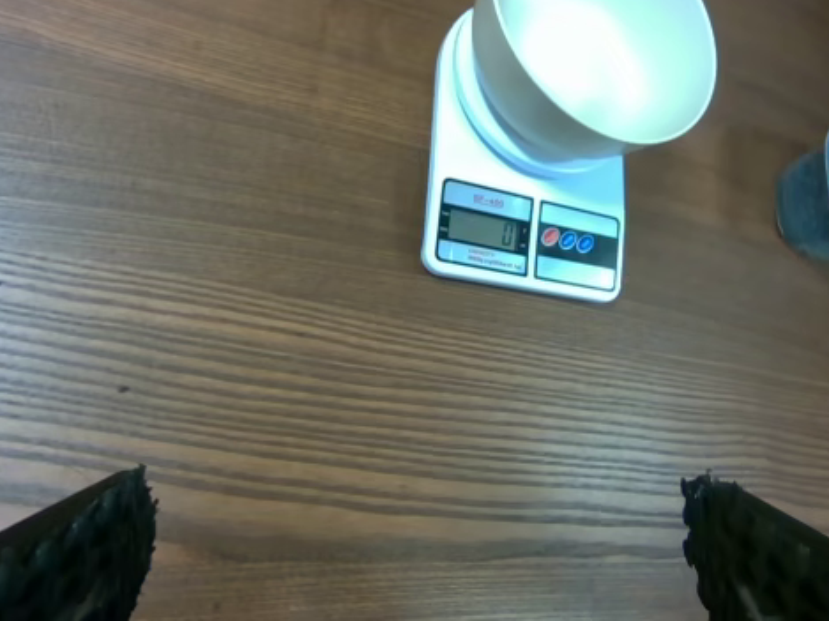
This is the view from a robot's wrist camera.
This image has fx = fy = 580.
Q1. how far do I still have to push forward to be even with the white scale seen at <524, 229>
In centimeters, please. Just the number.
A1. 30.2

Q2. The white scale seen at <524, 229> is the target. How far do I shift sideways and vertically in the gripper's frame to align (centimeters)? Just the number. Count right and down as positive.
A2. [+6.2, +5.4]

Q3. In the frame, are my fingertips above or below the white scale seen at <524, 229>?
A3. below

